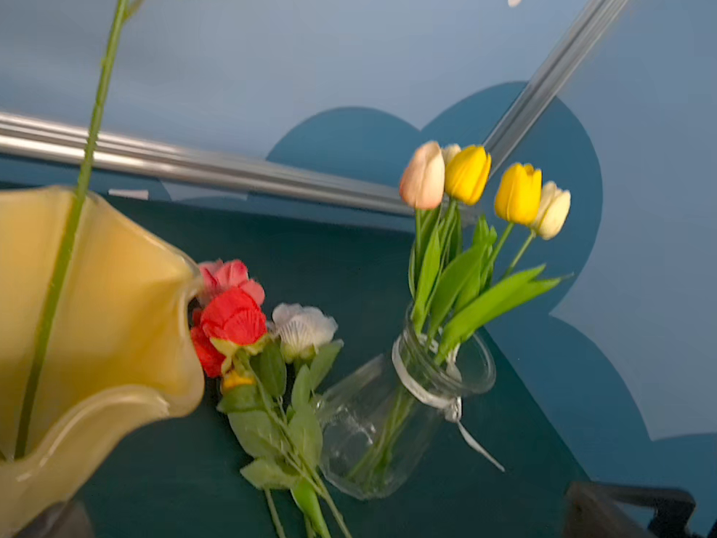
Prompt: What forward distance along the gripper's pointing direction separates the fingertips from the white rose seen at [303, 325]? Report lengths in m.
Response: approximately 0.348 metres

Prompt: Is the green stem seen at [80, 201] sitting left or right of the fingertips?
Response: left

Prompt: Does the white rose seen at [303, 325] lie left or right of the jaws?
Response: left

Prompt: In the approach direction, what's the distance between the fingertips and the green stem seen at [80, 201]? Report lengths in m.
Response: approximately 0.161 metres

